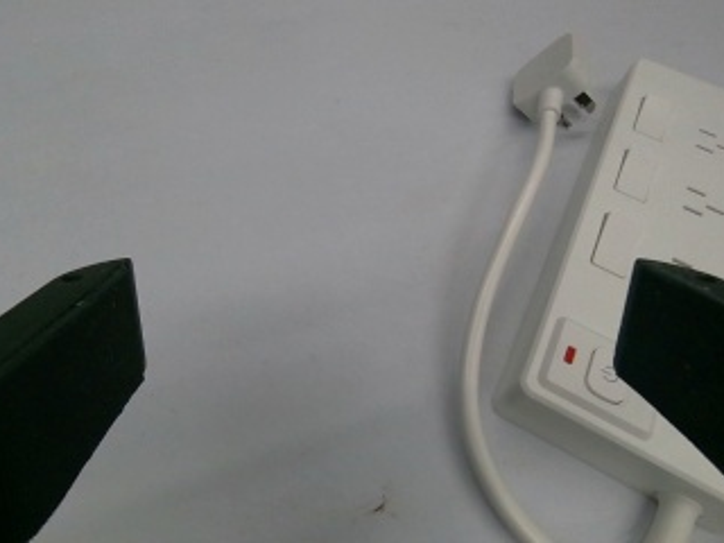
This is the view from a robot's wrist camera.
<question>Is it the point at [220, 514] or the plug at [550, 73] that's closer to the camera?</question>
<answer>The point at [220, 514].</answer>
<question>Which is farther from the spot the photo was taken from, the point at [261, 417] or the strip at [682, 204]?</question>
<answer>The strip at [682, 204].</answer>
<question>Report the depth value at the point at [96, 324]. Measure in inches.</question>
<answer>About 2.9 in.</answer>
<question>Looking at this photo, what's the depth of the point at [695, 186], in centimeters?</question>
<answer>About 21.7 cm.</answer>
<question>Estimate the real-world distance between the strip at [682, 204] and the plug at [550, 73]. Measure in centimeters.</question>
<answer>About 8.7 cm.</answer>
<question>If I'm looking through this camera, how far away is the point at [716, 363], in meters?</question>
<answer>About 0.077 m.</answer>
